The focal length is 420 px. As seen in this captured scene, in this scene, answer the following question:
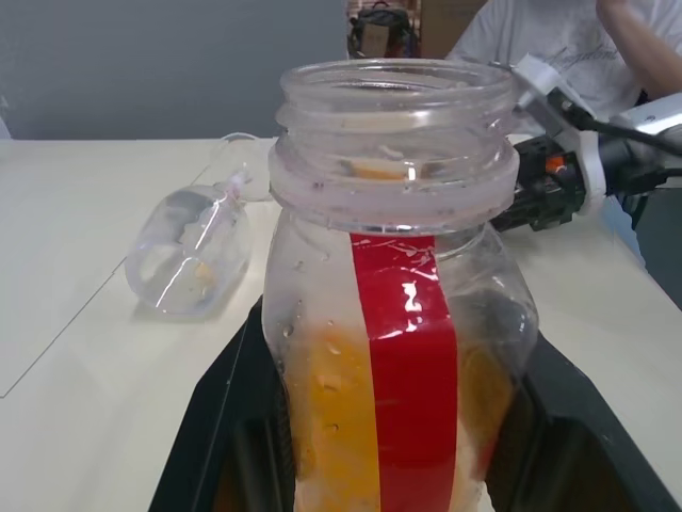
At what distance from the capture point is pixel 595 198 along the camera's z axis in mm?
265

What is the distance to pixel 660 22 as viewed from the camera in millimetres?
901

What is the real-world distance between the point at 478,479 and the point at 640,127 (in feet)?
0.895

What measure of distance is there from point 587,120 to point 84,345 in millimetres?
338

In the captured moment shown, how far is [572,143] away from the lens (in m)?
0.261

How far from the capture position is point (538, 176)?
27.2 cm

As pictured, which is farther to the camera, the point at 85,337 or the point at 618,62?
the point at 618,62

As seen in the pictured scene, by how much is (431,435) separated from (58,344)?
28.3 cm

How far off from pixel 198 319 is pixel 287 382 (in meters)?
0.234

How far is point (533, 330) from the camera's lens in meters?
0.069

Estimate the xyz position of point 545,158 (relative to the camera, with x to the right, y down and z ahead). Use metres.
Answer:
(0.130, -0.063, 0.273)

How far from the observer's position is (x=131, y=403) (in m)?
0.225

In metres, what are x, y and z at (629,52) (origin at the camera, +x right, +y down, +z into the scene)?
(0.610, -0.433, 0.900)

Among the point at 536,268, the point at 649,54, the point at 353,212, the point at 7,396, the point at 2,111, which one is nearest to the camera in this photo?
the point at 353,212

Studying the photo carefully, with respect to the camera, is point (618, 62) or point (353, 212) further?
point (618, 62)

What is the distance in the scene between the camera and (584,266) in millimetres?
305

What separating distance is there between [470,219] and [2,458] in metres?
0.251

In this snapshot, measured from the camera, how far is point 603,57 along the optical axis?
963 mm

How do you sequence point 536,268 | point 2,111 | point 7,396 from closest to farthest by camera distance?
point 7,396 < point 536,268 < point 2,111

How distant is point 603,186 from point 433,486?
0.258 meters

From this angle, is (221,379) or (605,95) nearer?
(221,379)

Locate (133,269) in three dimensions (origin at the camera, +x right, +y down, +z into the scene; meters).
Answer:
(-0.139, 0.009, 0.278)

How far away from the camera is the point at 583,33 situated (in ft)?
3.140
